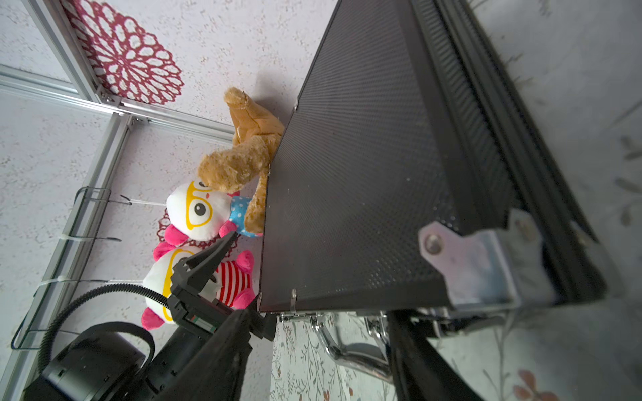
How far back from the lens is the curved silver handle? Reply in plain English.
Maybe 6.8 in.
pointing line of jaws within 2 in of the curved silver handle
no
